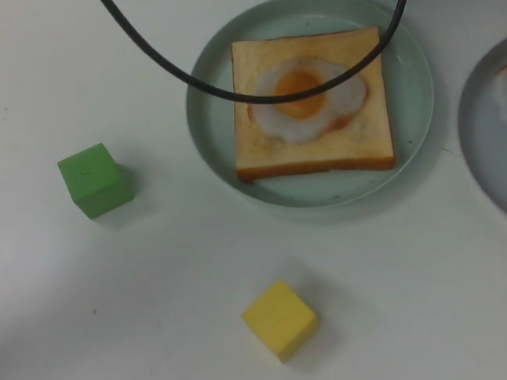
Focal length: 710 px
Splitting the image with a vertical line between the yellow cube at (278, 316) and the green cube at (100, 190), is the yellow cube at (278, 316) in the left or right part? right
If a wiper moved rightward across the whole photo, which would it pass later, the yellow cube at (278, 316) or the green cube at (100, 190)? the yellow cube
